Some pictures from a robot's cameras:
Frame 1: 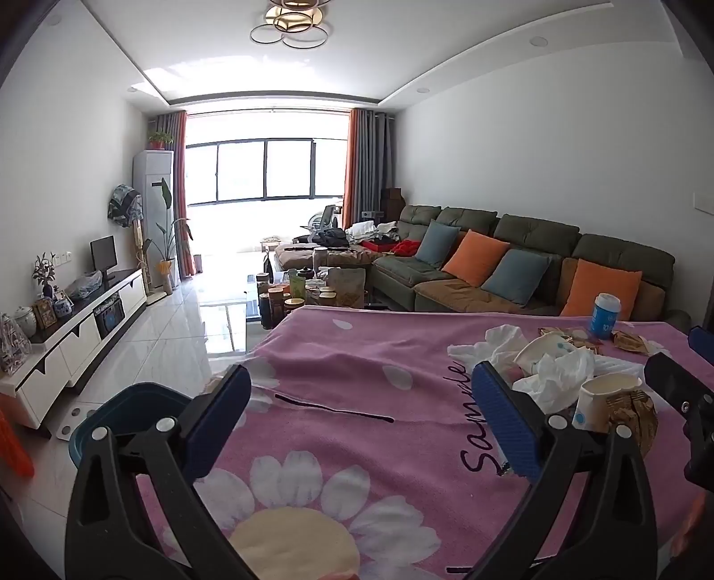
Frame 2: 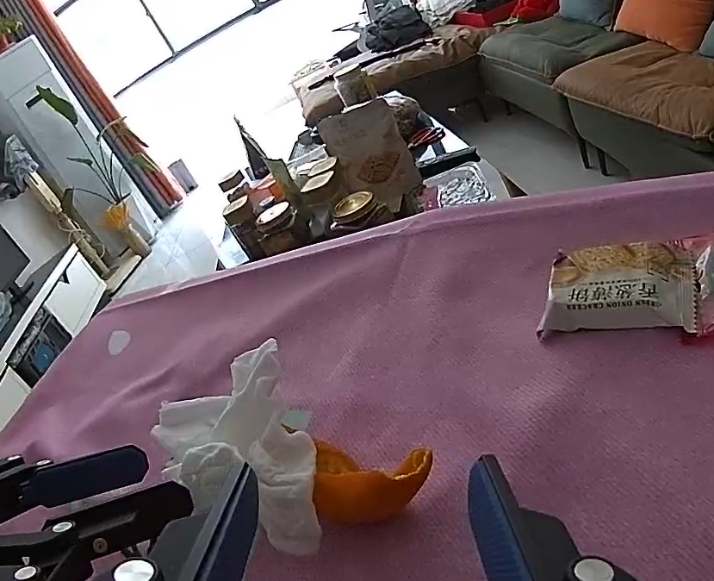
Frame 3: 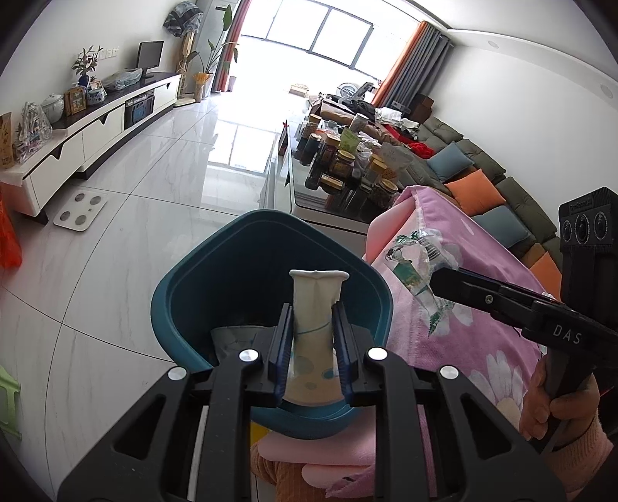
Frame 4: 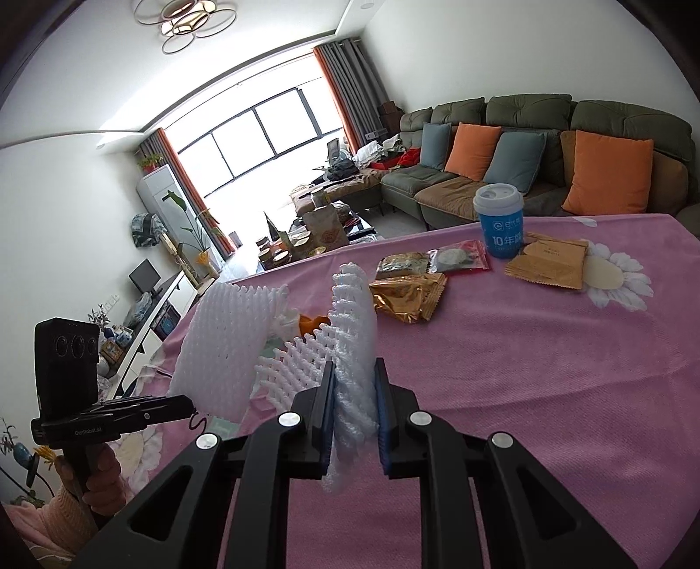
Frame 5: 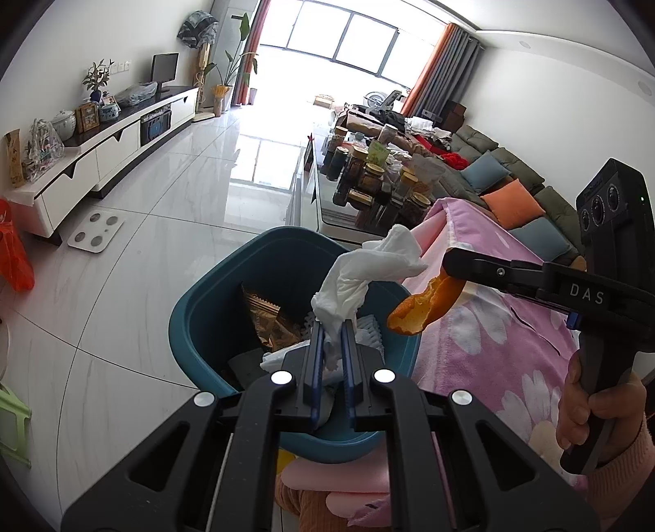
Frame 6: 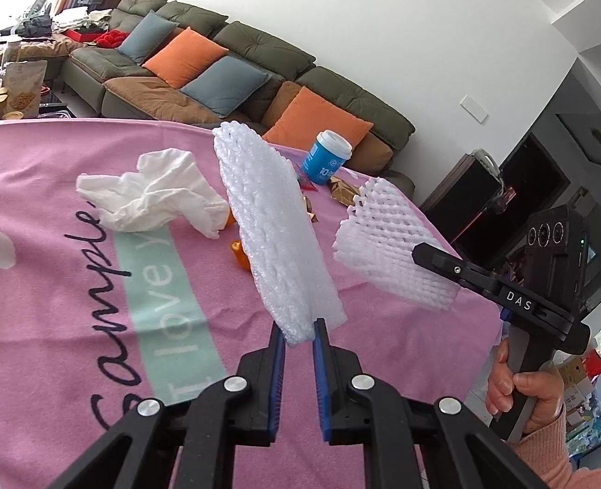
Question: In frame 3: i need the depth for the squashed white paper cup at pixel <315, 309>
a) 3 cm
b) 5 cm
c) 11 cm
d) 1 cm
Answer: c

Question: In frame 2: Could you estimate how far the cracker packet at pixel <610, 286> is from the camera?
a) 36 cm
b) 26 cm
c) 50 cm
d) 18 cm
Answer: d

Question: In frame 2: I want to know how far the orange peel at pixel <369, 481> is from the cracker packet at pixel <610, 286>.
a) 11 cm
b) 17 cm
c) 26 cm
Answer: a

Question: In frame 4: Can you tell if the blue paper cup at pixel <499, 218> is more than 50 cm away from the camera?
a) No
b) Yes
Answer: a

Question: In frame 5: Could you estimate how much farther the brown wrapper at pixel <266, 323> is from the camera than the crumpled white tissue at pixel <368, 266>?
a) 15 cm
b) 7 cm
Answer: b

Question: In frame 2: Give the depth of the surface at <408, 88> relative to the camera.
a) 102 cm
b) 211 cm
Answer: b

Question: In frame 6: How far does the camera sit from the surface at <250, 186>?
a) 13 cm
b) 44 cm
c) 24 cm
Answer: a

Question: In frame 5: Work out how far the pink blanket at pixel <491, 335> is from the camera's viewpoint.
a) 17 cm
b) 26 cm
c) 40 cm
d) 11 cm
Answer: a

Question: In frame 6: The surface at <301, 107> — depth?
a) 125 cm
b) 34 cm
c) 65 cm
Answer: a

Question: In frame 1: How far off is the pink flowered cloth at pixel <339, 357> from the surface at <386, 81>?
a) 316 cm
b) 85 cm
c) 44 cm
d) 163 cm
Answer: a

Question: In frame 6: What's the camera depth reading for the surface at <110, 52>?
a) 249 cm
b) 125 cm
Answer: b

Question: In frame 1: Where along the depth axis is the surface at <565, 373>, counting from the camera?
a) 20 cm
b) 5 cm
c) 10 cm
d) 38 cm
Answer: a

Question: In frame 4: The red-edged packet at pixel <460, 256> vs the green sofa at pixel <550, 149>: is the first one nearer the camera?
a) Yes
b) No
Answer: a

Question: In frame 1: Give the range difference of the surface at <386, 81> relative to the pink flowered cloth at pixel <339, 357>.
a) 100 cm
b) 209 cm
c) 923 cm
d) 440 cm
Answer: b

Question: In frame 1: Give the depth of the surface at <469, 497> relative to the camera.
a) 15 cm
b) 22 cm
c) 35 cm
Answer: a

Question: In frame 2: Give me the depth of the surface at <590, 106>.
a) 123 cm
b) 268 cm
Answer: a

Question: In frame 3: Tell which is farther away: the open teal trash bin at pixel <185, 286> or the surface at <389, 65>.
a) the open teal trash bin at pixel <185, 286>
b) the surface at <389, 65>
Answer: b

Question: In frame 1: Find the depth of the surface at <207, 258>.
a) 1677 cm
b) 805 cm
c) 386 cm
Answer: c

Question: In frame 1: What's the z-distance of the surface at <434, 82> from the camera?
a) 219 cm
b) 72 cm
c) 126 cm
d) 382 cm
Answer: a

